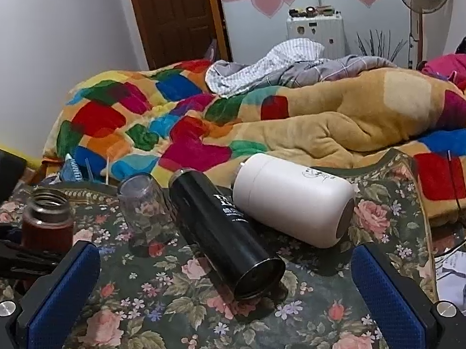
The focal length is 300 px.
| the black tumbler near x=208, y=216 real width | 6.0 centimeters |
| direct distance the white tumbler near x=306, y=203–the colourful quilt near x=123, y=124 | 70.1 centimeters |
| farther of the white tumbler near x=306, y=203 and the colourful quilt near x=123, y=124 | the colourful quilt |
